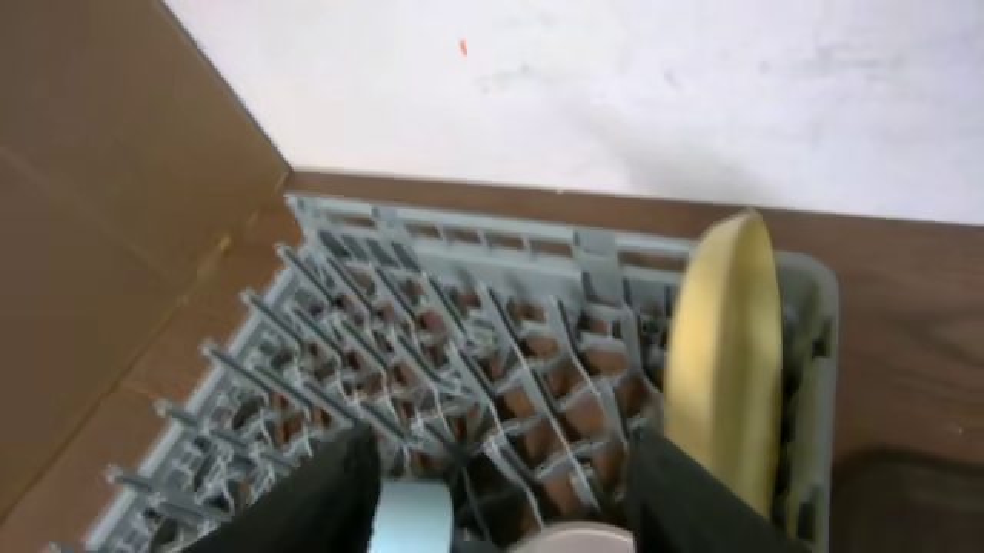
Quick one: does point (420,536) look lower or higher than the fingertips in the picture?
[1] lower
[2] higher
1
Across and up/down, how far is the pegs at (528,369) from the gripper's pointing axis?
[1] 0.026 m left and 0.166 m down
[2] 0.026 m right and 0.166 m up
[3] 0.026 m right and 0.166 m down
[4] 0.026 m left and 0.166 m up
3
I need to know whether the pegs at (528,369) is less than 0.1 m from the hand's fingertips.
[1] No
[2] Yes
1
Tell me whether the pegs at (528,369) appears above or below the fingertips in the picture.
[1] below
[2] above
2
